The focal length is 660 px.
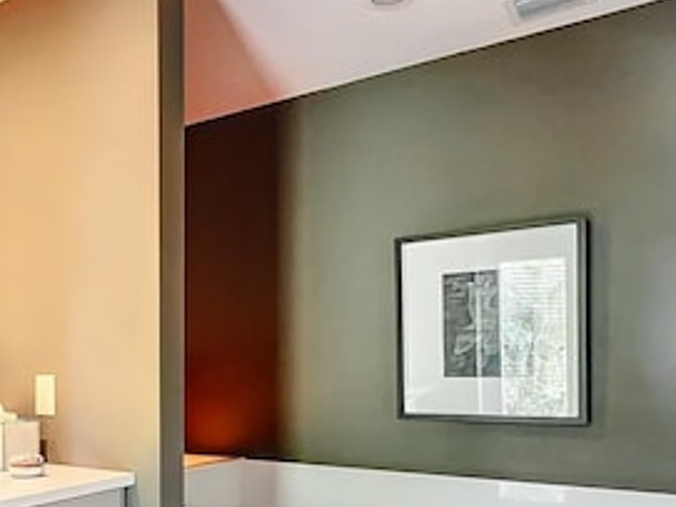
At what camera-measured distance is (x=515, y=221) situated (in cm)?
268

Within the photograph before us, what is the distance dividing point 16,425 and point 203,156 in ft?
5.90

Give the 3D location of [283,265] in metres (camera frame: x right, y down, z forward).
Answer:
(-0.26, 0.07, 2.98)

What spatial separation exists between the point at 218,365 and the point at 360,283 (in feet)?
2.41

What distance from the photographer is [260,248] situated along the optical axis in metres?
3.03

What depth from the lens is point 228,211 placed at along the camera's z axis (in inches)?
122

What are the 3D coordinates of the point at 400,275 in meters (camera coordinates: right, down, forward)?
(0.21, 0.11, 2.79)

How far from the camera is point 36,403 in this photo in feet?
5.98

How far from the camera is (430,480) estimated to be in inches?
102

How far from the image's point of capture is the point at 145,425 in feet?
5.59

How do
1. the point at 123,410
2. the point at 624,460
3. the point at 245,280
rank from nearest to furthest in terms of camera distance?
the point at 123,410, the point at 624,460, the point at 245,280

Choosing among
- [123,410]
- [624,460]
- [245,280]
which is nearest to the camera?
[123,410]

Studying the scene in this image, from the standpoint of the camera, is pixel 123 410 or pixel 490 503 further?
pixel 490 503

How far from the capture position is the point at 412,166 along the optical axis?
2.86m

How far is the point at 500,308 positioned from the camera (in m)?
2.63

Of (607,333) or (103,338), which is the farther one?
(607,333)

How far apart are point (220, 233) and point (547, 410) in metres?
1.53

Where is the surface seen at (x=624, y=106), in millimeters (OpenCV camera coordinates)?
(874, -436, 2641)

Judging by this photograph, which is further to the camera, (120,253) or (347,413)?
(347,413)

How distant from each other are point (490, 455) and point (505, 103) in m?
1.28

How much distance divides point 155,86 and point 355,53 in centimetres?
109

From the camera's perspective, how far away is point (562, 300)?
2565 mm

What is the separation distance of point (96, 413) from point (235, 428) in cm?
123
